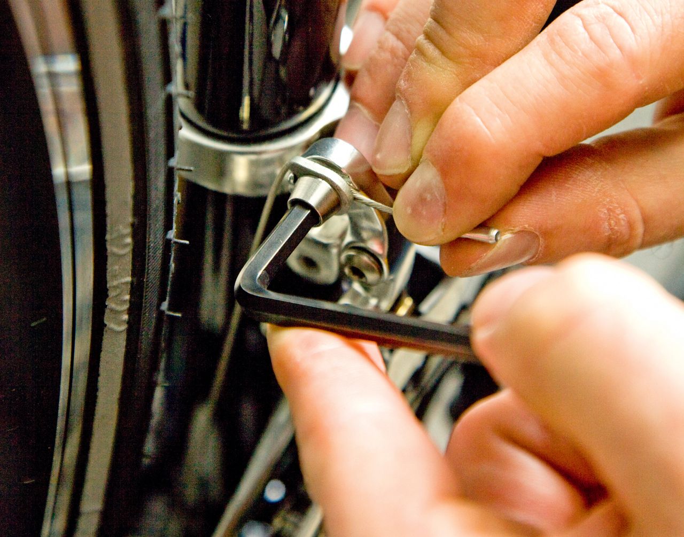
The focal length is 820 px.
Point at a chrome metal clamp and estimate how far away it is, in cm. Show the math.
Position in the image: (251, 154)
Opposite edges: (179, 175), (346, 109)
Span in the image = √((346 − 179)² + (175 − 109)²) = 180 px
Actual span ≈ 3.7 cm
Depth = focal length × actual span / span in the image = 820 × 3.7 / 180 = 16.9 cm
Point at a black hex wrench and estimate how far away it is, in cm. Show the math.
Position in the image: (334, 311)
Opposite edges: (248, 262), (477, 360)
Span in the image = √((477 − 248)² + (360 − 262)²) = 249 px
Actual span ≈ 4.2 cm
Depth = focal length × actual span / span in the image = 820 × 4.2 / 249 = 13.8 cm
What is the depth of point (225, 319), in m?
0.189
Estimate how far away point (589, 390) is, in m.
0.105
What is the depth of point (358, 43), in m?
0.211
